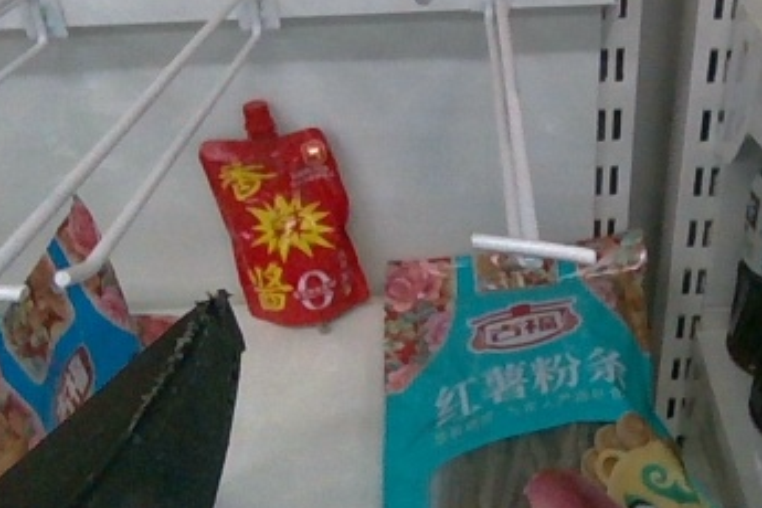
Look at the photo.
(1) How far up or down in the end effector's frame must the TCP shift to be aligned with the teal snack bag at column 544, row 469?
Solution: down 13.6 in
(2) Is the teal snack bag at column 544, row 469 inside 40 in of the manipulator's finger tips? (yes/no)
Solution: yes
